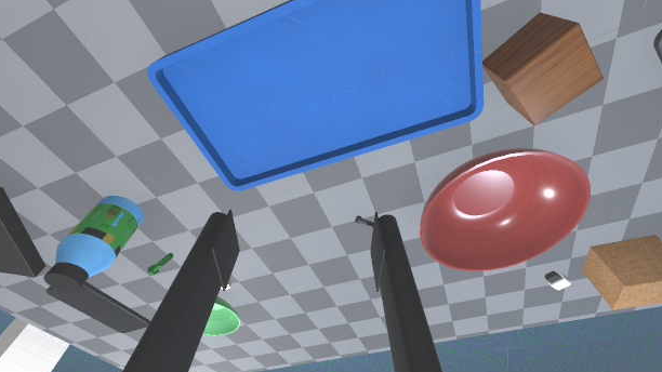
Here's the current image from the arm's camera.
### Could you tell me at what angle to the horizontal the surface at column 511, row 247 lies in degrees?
61 deg

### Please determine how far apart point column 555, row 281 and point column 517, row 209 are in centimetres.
17.6 cm

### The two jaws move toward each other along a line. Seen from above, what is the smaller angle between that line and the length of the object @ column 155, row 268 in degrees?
43 deg

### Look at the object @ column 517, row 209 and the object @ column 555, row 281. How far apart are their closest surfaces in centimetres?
12.9 cm

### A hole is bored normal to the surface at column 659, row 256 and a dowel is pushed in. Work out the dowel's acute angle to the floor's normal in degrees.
90 deg

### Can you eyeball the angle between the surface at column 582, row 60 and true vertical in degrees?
90 deg

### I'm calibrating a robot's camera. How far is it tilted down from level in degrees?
54 deg

